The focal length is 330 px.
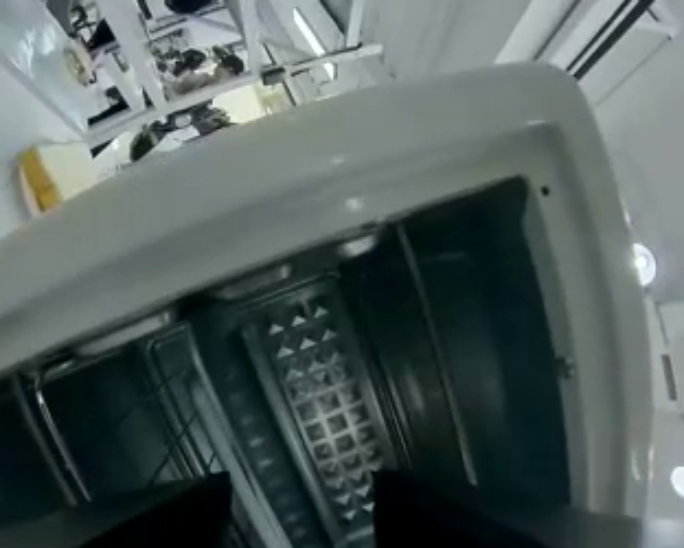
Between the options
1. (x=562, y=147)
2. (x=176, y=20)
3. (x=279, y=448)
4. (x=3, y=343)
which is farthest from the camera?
(x=176, y=20)

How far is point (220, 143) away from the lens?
0.06 m

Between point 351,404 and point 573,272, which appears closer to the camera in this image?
point 573,272

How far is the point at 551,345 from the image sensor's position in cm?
9.3

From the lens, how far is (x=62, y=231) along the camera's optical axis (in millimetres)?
56

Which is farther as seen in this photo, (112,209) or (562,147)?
(562,147)

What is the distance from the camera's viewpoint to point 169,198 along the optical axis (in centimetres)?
6.1

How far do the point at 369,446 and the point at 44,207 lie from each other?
15.36 inches

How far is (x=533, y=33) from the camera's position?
4.897ft

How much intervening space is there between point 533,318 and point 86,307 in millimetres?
124

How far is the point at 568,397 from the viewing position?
90mm

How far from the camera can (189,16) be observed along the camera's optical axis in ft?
4.60

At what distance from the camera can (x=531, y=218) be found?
0.289 ft

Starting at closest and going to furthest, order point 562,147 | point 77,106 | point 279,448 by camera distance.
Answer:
1. point 562,147
2. point 279,448
3. point 77,106

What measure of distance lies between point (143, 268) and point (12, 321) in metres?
0.04

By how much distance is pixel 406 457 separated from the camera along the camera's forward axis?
1.077 feet

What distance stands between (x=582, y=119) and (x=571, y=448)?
10.1 cm

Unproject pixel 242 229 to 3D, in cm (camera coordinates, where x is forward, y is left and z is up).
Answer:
(6.9, 2.1, 1.0)

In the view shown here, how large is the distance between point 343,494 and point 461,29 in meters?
2.84

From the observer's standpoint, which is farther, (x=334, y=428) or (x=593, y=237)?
(x=334, y=428)

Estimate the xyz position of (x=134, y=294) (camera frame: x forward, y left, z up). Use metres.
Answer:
(0.066, 0.047, -0.004)

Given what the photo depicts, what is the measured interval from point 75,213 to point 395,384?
309 mm

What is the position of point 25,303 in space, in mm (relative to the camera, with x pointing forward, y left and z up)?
(55, 70, -5)
